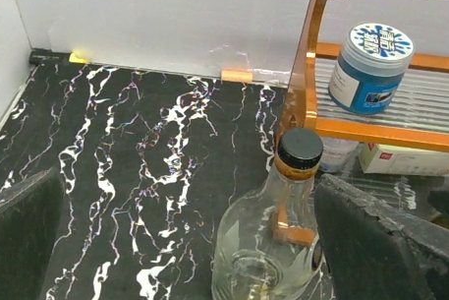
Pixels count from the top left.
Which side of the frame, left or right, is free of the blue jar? left
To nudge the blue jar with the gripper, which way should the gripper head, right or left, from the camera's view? right
